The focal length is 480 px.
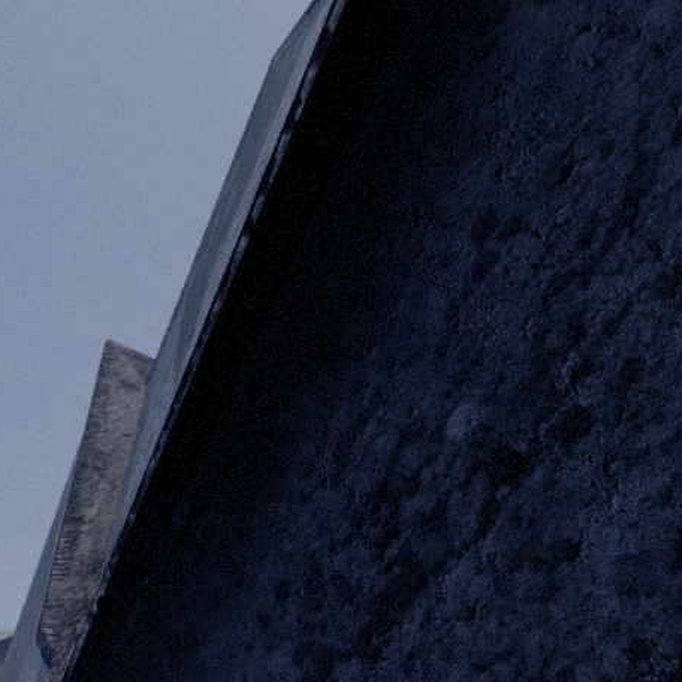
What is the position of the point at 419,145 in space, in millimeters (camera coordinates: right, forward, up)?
(376, 2513, 954)

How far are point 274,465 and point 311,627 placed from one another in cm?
96

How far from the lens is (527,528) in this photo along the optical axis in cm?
216

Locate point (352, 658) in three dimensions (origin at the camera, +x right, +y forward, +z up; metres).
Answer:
(0.06, 2.53, -1.78)

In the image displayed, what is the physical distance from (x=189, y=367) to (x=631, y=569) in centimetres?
216

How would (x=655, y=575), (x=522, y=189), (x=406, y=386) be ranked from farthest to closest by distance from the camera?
(x=406, y=386) → (x=522, y=189) → (x=655, y=575)

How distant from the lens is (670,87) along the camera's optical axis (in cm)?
204

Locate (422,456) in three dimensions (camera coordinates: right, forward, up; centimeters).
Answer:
(40, 241, -59)

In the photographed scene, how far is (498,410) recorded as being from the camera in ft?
7.40

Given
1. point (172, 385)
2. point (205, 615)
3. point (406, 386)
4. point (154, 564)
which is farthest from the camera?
point (172, 385)

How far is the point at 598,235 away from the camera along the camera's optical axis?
2.12 m

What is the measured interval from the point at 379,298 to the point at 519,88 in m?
1.10

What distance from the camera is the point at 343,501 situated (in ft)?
8.56

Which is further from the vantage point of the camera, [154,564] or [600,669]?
[154,564]

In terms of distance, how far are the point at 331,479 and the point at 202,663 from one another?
175cm

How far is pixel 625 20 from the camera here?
2126 mm

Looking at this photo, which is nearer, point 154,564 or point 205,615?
point 205,615

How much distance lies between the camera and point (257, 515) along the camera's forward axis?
2.89 meters

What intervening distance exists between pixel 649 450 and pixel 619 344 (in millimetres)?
437

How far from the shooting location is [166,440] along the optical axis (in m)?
2.48

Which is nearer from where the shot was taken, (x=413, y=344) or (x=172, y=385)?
(x=413, y=344)

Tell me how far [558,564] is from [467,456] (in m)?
0.59

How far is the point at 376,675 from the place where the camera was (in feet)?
8.07
